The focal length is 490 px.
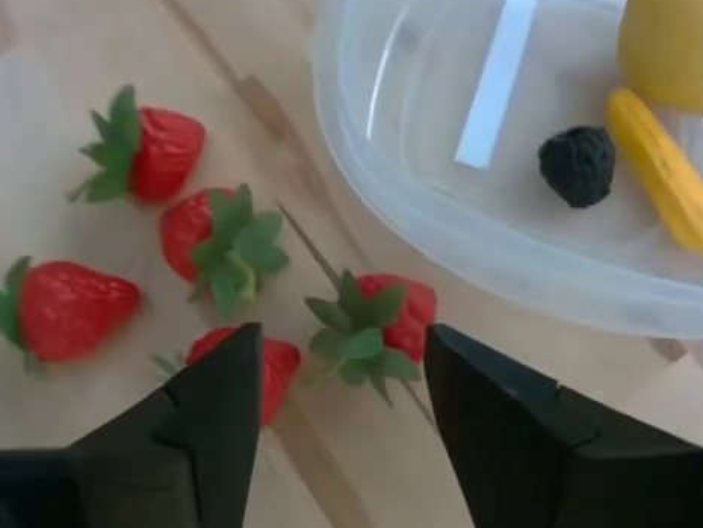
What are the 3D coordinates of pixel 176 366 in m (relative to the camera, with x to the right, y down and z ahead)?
(-0.059, 0.034, 0.160)

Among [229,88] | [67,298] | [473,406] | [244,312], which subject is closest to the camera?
[473,406]

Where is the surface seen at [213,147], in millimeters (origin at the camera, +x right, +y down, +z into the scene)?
(-52, -44, 182)

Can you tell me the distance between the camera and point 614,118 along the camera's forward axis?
19.0 centimetres

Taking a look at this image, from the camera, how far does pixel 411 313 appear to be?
143mm

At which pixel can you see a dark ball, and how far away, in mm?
(578, 164), 168 mm

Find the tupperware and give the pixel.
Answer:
(464,218)

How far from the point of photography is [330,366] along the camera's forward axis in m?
0.17

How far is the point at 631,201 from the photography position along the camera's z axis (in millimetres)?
187

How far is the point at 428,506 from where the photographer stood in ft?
0.51

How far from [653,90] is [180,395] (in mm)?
189

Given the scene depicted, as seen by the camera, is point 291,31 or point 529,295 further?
point 291,31

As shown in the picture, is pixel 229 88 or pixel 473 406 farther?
pixel 229 88

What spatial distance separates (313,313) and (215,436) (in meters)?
0.10

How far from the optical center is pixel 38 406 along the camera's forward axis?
0.500 feet

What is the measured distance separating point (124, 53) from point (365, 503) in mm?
189

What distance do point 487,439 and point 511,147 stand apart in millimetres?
135

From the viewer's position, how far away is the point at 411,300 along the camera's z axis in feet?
0.47

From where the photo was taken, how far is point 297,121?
187 mm
